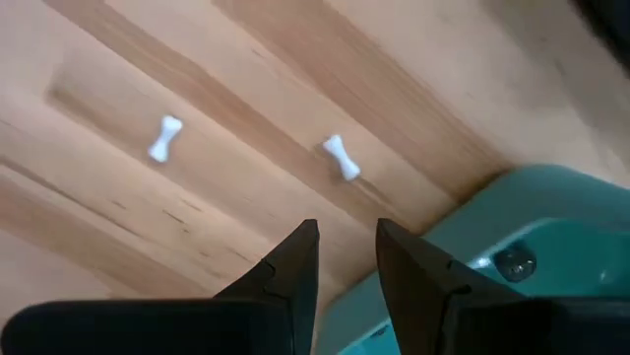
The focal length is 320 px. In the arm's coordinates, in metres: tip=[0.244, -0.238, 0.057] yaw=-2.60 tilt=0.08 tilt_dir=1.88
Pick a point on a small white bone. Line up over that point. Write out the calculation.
Small white bone: at (333, 144)
Where the gripper would land: (343, 160)
Gap right in the picture: about -0.005 m
Gap up in the picture: about 0.009 m
Picture right, in the arm's axes = (cos(yaw), sin(yaw)) = (cos(-2.60), sin(-2.60)) = (-0.857, -0.516)
Picture up, in the arm's axes = (-sin(yaw), cos(yaw)) = (0.516, -0.857)
Move = gap right * picture right + gap up * picture up = -0.005 * (-0.857, -0.516) + 0.009 * (0.516, -0.857) = (0.009, -0.005) m
New position = tip + move = (0.244, -0.238) + (0.009, -0.005) = (0.253, -0.243) m
Distance to move = sqrt(0.009^2 + (-0.005)^2) = 0.010 m
Lined up already (within 0.02 m)? 0.010 < 0.02, so yes
